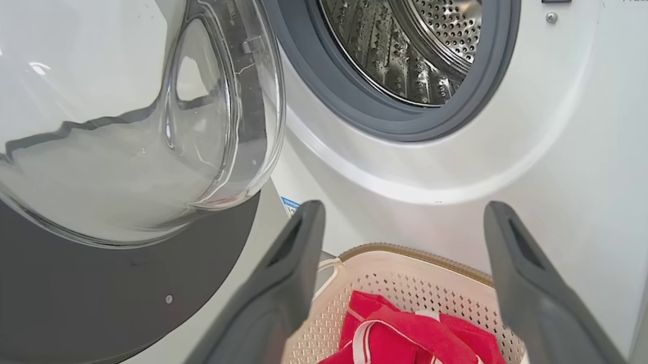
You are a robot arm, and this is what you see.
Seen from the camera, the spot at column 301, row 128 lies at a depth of 57 cm.
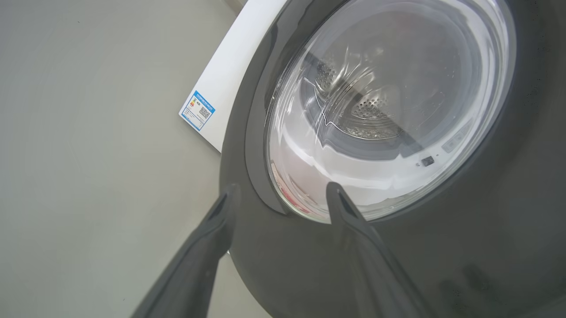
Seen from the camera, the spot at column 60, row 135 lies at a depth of 43 cm.
